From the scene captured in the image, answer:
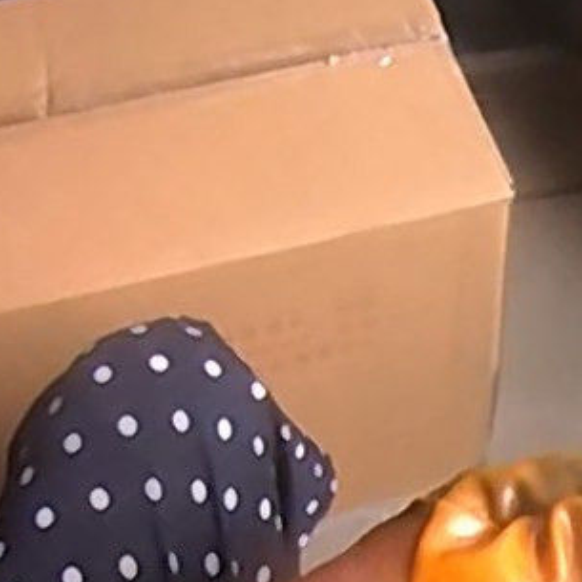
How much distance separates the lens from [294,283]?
689 millimetres

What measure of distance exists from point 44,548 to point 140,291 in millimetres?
220

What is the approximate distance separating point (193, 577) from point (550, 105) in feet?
2.523

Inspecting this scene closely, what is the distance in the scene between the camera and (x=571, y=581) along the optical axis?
0.348 metres

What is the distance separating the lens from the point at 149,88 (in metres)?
0.740

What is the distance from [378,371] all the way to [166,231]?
179mm

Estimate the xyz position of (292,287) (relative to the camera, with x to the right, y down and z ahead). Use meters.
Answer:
(0.001, -0.003, 0.691)

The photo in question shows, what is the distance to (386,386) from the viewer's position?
2.516 feet

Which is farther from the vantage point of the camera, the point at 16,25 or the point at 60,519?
the point at 16,25

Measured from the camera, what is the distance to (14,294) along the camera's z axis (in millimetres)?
636

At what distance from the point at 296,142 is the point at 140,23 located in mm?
152

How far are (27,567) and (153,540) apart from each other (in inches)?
1.93

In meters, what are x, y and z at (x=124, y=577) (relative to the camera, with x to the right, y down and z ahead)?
(-0.063, 0.109, 0.452)

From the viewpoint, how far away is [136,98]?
735mm

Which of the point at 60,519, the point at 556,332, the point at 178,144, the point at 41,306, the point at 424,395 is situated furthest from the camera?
the point at 556,332

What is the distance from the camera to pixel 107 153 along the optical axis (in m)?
0.703

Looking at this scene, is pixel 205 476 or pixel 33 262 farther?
pixel 33 262

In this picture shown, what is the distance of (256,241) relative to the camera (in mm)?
664

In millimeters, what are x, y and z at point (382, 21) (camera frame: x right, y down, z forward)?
(61, -180, 751)

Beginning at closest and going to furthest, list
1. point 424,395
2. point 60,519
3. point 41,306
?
point 60,519 → point 41,306 → point 424,395

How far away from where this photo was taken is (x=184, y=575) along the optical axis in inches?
18.11

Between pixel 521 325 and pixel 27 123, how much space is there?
1.554 feet

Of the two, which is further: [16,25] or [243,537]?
[16,25]
